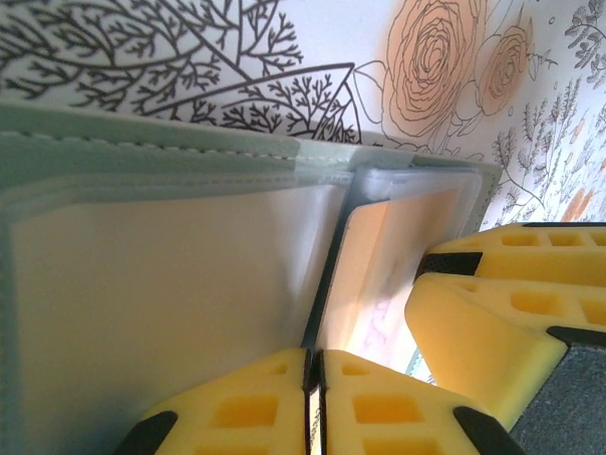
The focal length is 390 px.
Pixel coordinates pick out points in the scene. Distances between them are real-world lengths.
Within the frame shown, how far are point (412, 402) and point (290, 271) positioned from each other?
3.3 cm

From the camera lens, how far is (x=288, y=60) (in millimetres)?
64

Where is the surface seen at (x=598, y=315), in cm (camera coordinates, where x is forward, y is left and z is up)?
(8.2, -6.3, -1.9)

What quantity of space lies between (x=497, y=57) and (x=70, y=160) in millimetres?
114

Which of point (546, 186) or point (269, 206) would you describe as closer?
point (269, 206)

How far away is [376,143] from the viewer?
3.57 inches

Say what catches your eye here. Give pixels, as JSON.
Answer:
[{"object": "clear sleeve", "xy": [165, 284]}]

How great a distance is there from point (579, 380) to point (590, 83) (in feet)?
0.564

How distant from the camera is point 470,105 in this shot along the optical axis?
11.3 cm

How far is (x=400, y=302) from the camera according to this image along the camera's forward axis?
0.393ft

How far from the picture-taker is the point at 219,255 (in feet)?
0.218

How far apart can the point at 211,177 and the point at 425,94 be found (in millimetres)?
62

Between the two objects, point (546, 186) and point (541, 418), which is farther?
point (546, 186)

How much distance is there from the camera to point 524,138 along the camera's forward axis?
154mm

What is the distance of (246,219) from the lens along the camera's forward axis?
68 millimetres

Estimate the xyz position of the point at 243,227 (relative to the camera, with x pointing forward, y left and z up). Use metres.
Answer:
(0.068, 0.010, 0.000)

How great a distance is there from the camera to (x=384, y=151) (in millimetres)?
92

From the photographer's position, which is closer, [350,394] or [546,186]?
[350,394]
